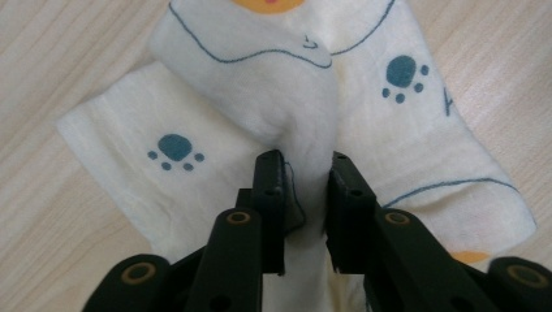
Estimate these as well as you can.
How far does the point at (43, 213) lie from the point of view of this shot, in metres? 0.119 m
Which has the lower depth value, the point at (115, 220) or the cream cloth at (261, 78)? The cream cloth at (261, 78)
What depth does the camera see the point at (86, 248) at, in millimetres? 121 mm
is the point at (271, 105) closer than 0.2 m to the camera Yes
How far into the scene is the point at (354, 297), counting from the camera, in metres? 0.100 m
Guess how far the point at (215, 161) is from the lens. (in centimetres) 9.4 cm
